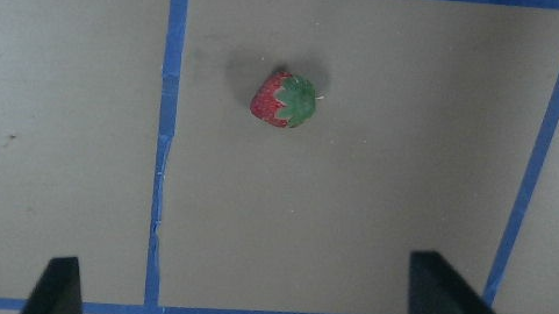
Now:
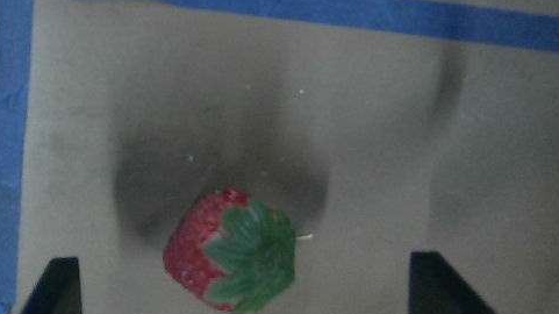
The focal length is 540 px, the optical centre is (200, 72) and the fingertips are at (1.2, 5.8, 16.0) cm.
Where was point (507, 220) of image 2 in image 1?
[421, 86]
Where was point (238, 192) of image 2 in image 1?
[287, 72]
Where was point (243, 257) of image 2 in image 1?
[292, 98]
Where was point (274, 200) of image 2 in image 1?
[305, 77]
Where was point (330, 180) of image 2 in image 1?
[332, 68]
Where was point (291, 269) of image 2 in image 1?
[314, 105]
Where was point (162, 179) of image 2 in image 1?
[248, 70]
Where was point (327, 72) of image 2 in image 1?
[330, 14]
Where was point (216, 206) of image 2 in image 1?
[278, 78]
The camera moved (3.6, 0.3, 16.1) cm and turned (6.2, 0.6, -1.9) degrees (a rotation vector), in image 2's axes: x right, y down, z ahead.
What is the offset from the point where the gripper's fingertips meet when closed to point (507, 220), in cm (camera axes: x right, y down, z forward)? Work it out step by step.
Match in image 1: (421, 86)
Lens distortion: small
Corrected for the turn = (421, 86) rotated by (-6.2, -0.6, 1.9) degrees = (415, 152)
Shift in x = 415 - 507 = -92 px
Pixels from centre = 415 - 200 = 215 px
Depth = (focal length · move right - pixels from centre · move ahead) / shift = (540 · 3.6 - 215 · 16.1) / (-92) = (1944 - 3461.5) / (-92) = -1517.5 / (-92) = 16.5 cm
Right of the camera = (x - centre x) · depth / focal length = (507 - 200) · 16.5 / 540 = 9.4 cm
Down from the camera = (y - centre y) · depth / focal length = (220 - 72) · 16.5 / 540 = 4.5 cm
From the fingertips = (right, down, depth) - fingertips = (9.4, 4.5, 16.5) - (1.2, 5.8, 16.0) = (8.2, -1.3, 0.5) cm
If I closed now, would that point be between the fingertips? no
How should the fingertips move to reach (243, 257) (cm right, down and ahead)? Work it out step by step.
Match in image 1: (292, 98)
Lens distortion: small
Corrected for the turn = (292, 98) rotated by (-6.2, -0.6, 1.9) degrees = (285, 160)
Shift in y = 160 - 257 = -97 px
Pixels from centre = 160 - 72 = 88 px
Depth = (focal length · move down - pixels from centre · move ahead) / shift = (540 · 0.3 - 88 · 16.1) / (-97) = (162 - 1416.8) / (-97) = -1254.8 / (-97) = 12.9 cm
Right of the camera = (x - centre x) · depth / focal length = (243 - 200) · 12.9 / 540 = 1.0 cm
Down from the camera = (y - centre y) · depth / focal length = (257 - 72) · 12.9 / 540 = 4.4 cm
From the fingertips = (right, down, depth) - fingertips = (1.0, 4.4, 12.9) - (1.2, 5.8, 16.0) = (-0.2, -1.4, -3.1) cm
If I closed now, would that point be between the fingertips? maybe
